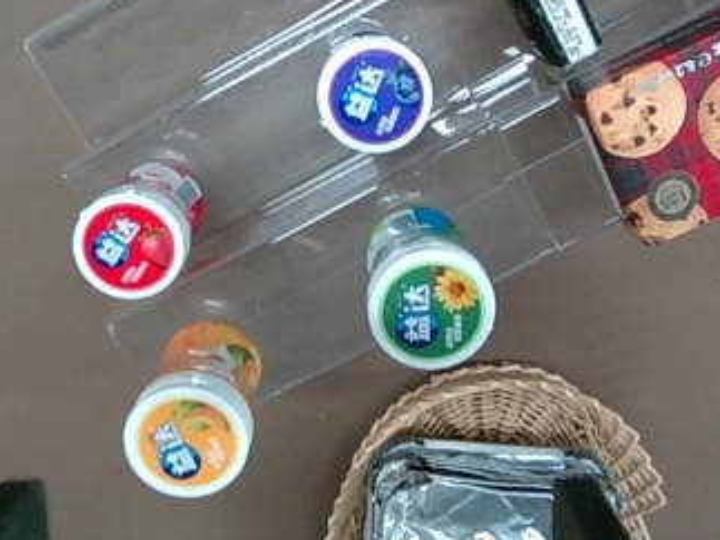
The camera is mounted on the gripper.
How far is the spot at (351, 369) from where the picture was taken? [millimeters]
~623 mm
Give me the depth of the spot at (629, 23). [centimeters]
~54.4 cm
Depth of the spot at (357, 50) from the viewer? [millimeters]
~377 mm
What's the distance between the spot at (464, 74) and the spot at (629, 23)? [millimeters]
~108 mm
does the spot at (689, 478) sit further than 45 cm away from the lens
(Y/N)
Y
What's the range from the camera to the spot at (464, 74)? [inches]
~22.1 in
